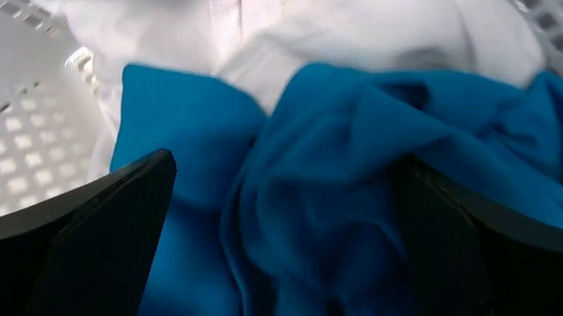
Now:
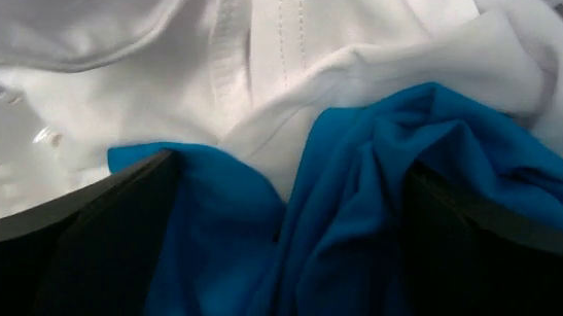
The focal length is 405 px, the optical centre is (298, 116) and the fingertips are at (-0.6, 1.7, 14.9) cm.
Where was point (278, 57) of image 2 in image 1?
out of view
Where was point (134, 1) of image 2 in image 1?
out of view
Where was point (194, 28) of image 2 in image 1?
out of view
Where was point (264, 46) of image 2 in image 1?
out of view
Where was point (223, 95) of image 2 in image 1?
[220, 28]
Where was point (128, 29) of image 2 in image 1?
out of view
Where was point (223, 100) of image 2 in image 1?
[220, 33]
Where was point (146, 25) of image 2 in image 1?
out of view
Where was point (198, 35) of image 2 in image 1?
out of view
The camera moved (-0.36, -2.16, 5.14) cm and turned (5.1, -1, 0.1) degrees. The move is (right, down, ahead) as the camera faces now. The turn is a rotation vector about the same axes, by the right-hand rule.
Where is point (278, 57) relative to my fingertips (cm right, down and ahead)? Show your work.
Match in image 1: out of view, so can't triangulate
Estimated depth ≈ 13.3 cm
Right of the camera = (x − centre x) × depth ÷ focal length = (278 − 298) × 13.3 ÷ 405 = -0.7 cm
Down from the camera = (y − centre y) × depth ÷ focal length = (57 − 116) × 13.3 ÷ 405 = -1.9 cm
From the fingertips = (right, down, depth) − fingertips = (-0.7, -1.9, 13.3) − (-0.6, 1.7, 14.9) = (-0.1, -3.6, -1.6) cm
Between the fingers? no
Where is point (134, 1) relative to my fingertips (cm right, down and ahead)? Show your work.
Match in image 1: out of view, so can't triangulate
Estimated depth ≈ 14.2 cm
Right of the camera = (x − centre x) × depth ÷ focal length = (134 − 298) × 14.2 ÷ 405 = -5.8 cm
Down from the camera = (y − centre y) × depth ÷ focal length = (1 − 116) × 14.2 ÷ 405 = -4.0 cm
From the fingertips = (right, down, depth) − fingertips = (-5.8, -4.0, 14.2) − (-0.6, 1.7, 14.9) = (-5.2, -5.7, -0.7) cm
Between the fingers? no
